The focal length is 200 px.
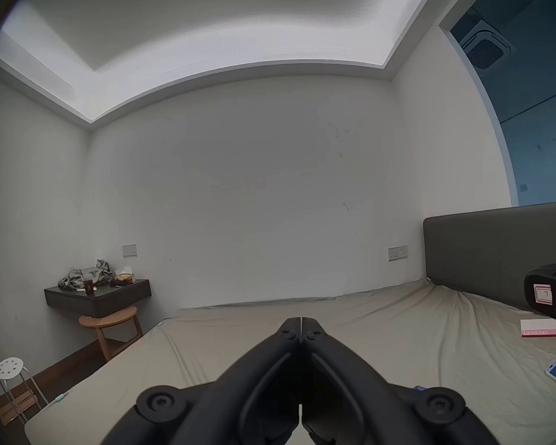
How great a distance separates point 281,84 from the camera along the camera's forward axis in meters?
1.514

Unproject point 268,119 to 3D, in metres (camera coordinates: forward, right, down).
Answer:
(1.491, -0.092, -0.813)

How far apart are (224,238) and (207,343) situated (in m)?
0.753

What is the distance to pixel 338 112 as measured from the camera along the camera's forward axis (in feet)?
4.841

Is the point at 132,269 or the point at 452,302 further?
the point at 132,269

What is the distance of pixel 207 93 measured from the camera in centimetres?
153.5

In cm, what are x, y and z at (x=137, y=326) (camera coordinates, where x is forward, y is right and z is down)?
(109.6, -101.1, 69.7)

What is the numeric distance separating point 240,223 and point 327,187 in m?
0.683

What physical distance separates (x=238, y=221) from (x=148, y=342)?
38.65 inches

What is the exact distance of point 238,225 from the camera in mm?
1448

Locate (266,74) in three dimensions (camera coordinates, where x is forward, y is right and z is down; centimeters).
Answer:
(148.8, -13.9, -129.1)

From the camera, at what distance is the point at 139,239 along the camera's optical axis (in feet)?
4.847

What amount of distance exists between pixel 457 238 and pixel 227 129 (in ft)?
6.038

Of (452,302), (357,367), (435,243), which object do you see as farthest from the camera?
(435,243)

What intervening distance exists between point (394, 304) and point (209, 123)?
188.2 centimetres

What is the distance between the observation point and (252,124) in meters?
1.493

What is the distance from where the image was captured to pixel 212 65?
148.1cm

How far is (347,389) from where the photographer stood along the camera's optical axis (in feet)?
0.164

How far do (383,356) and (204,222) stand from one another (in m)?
1.376

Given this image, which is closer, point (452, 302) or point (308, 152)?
point (452, 302)

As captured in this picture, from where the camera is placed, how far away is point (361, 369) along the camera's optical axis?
5.7 centimetres

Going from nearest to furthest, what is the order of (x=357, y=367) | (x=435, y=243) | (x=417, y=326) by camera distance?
(x=357, y=367), (x=417, y=326), (x=435, y=243)

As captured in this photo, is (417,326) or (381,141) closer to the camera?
(417,326)
